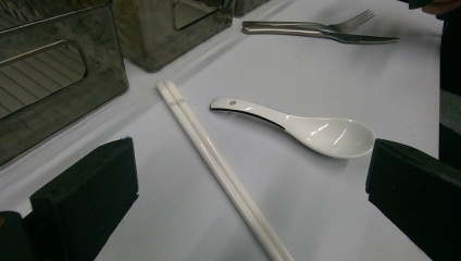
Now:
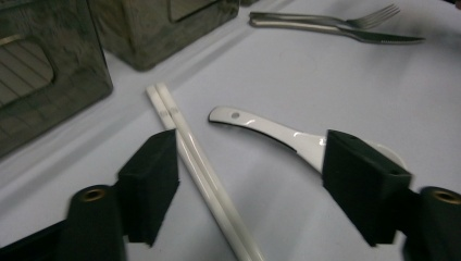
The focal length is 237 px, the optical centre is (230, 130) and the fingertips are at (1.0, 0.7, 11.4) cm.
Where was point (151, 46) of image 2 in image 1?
[159, 51]
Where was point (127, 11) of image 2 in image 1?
[141, 21]
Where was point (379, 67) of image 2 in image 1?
[361, 64]
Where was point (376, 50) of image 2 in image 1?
[357, 49]
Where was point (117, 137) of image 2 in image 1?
[135, 123]
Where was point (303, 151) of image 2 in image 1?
[293, 130]
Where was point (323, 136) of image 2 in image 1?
[311, 117]
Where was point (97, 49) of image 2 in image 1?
[117, 53]
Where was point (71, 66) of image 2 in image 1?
[98, 66]
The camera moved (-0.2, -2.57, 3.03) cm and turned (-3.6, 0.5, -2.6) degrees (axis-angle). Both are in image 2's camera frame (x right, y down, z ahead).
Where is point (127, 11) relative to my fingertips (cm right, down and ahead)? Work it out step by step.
Same point in image 1: (141, 21)
Lens distortion: small
Corrected for the turn = (141, 21) rotated by (3.6, -0.5, 2.6) degrees = (141, -2)
Parallax in x = 141 - 127 = 14 px
Pixels from centre = 141 - 230 = -89 px
Depth = (focal length * move right - pixels from centre * move ahead) / parallax = (237 * (-0.2) - (-89) * 3.03) / 14 = (-47.4 - (-269.67)) / 14 = 222.27 / 14 = 15.9 cm
Right of the camera = (x - centre x) * depth / focal length = (127 - 230) * 15.9 / 237 = -6.9 cm
Down from the camera = (y - centre y) * depth / focal length = (11 - 130) * 15.9 / 237 = -8.0 cm
From the fingertips = (right, down, depth) - fingertips = (-6.9, -8.0, 15.9) - (1.0, 0.7, 11.4) = (-7.9, -8.7, 4.5) cm
Between the fingers? no
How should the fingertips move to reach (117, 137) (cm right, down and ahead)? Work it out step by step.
Same point in image 1: (135, 123)
Lens distortion: small
Corrected for the turn = (135, 123) rotated by (3.6, -0.5, 2.6) degrees = (133, 104)
Parallax in y = 104 - 137 = -33 px
Pixels from centre = 104 - 130 = -26 px
Depth = (focal length * move down - pixels from centre * move ahead) / parallax = (237 * (-2.57) - (-26) * 3.03) / (-33) = (-609.09 - (-78.78)) / (-33) = -530.31 / (-33) = 16.1 cm
Right of the camera = (x - centre x) * depth / focal length = (117 - 230) * 16.1 / 237 = -7.7 cm
Down from the camera = (y - centre y) * depth / focal length = (137 - 130) * 16.1 / 237 = 0.5 cm
From the fingertips = (right, down, depth) - fingertips = (-7.7, 0.5, 16.1) - (1.0, 0.7, 11.4) = (-8.7, -0.2, 4.7) cm
Between the fingers? no
